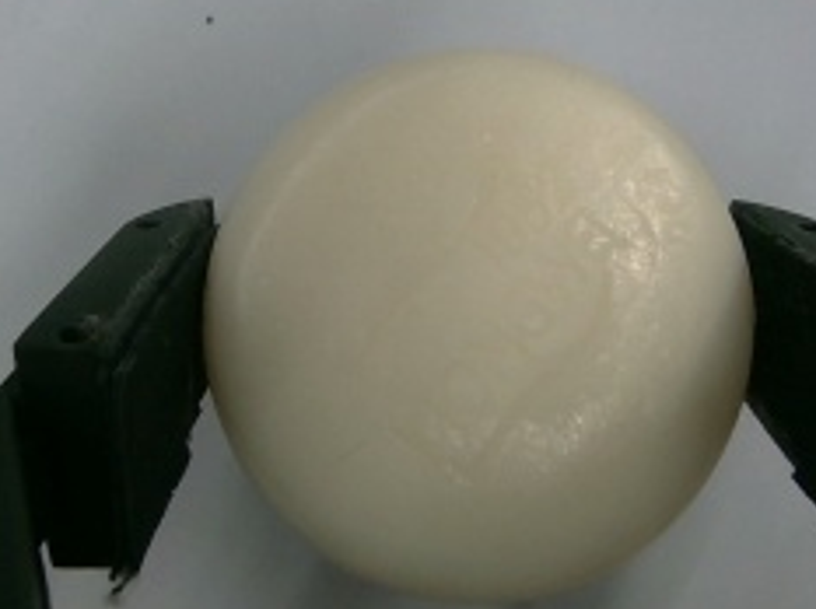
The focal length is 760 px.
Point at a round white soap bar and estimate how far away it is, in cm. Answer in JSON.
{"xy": [481, 299], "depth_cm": 7.8}
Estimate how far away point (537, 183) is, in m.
0.080
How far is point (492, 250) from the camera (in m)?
0.079
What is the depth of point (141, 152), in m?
0.138
